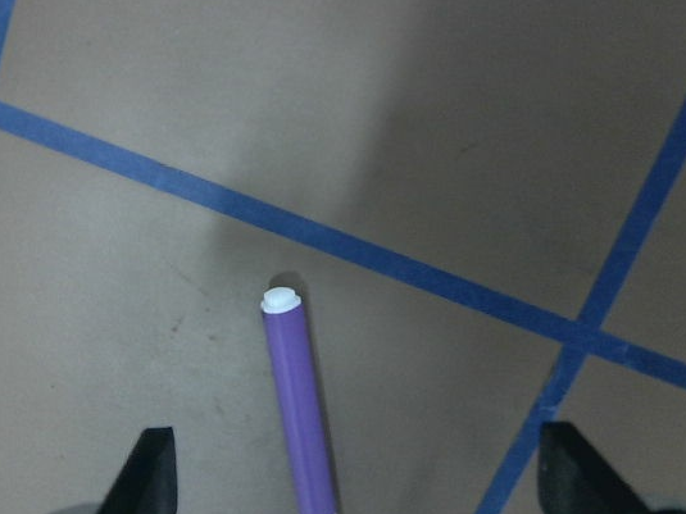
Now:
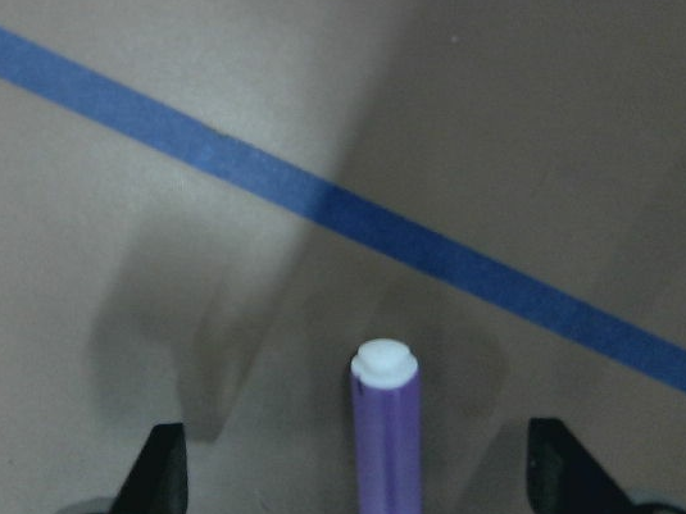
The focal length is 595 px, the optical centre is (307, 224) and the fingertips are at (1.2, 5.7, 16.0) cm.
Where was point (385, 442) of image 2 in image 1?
[286, 350]
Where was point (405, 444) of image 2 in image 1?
[299, 350]
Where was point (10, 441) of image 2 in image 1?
[52, 371]
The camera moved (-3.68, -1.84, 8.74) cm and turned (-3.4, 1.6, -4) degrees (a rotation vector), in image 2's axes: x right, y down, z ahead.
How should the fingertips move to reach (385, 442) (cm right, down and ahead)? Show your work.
Same point in image 1: (286, 350)
Lens distortion: small
Without the rotation = (286, 350) rotated by (3.4, -1.6, 4) degrees = (262, 311)
Parallax in y = 311 - 442 = -131 px
Pixels from centre = 311 - 224 = 87 px
Depth = (focal length * move down - pixels from centre * move ahead) / parallax = (595 * (-1.84) - 87 * 8.74) / (-131) = (-1094.8 - 760.38) / (-131) = -1855.18 / (-131) = 14.2 cm
Right of the camera = (x - centre x) * depth / focal length = (385 - 307) * 14.2 / 595 = 1.9 cm
Down from the camera = (y - centre y) * depth / focal length = (442 - 224) * 14.2 / 595 = 5.2 cm
Offset = (right, down, depth) - fingertips = (1.9, 5.2, 14.2) - (1.2, 5.7, 16.0) = (0.7, -0.5, -1.8) cm
Between the fingers? yes
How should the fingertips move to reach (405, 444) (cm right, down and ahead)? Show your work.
Same point in image 1: (299, 350)
Lens distortion: small
Without the rotation = (299, 350) rotated by (3.4, -1.6, 4) degrees = (275, 312)
Parallax in y = 312 - 444 = -132 px
Pixels from centre = 312 - 224 = 88 px
Depth = (focal length * move down - pixels from centre * move ahead) / parallax = (595 * (-1.84) - 88 * 8.74) / (-132) = (-1094.8 - 769.12) / (-132) = -1863.92 / (-132) = 14.1 cm
Right of the camera = (x - centre x) * depth / focal length = (405 - 307) * 14.1 / 595 = 2.3 cm
Down from the camera = (y - centre y) * depth / focal length = (444 - 224) * 14.1 / 595 = 5.2 cm
Offset = (right, down, depth) - fingertips = (2.3, 5.2, 14.1) - (1.2, 5.7, 16.0) = (1.1, -0.5, -1.9) cm
Between the fingers? yes
